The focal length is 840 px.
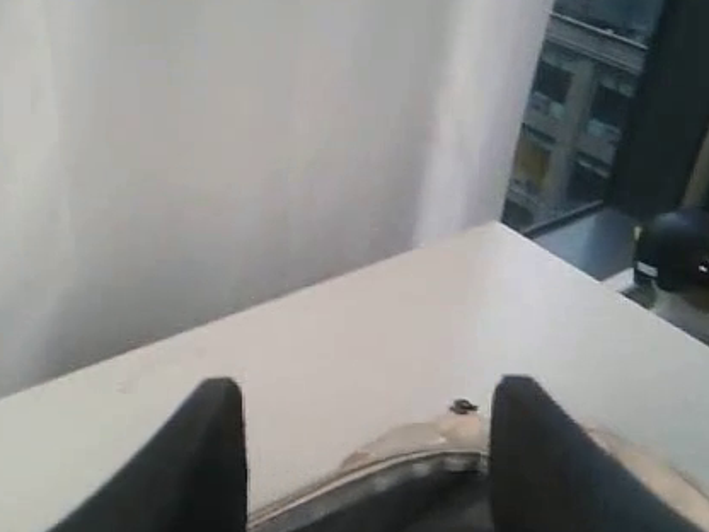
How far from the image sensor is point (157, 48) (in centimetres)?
65.1

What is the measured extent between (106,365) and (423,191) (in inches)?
15.71

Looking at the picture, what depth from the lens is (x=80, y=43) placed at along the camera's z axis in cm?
61.0

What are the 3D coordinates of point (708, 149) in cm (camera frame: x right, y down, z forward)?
(85.1, -28.2, 201.8)

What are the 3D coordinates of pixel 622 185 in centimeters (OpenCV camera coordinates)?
(73.0, -22.1, 227.7)

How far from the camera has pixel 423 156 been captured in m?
0.91

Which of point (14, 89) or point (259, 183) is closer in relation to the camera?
point (14, 89)

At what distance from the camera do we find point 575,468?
3.55 inches

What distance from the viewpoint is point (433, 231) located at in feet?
3.27

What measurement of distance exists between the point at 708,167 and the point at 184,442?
7.119ft

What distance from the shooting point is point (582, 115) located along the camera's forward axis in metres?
2.32

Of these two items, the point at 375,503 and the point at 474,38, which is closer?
the point at 375,503

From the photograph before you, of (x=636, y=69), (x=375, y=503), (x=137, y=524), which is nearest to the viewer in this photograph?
(x=137, y=524)

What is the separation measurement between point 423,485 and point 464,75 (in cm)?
57.9

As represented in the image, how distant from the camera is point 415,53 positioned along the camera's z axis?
2.706 ft

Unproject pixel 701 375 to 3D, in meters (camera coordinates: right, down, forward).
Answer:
(0.328, 0.103, 0.807)

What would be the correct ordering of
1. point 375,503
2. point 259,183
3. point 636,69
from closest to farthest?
point 375,503 < point 259,183 < point 636,69

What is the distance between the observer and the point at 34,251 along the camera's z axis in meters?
0.68

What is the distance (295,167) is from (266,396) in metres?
0.22

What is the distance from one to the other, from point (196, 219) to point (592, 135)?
1772mm

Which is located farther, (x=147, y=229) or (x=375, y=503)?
(x=147, y=229)

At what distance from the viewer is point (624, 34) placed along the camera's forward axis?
2141 mm

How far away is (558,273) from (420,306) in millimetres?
192
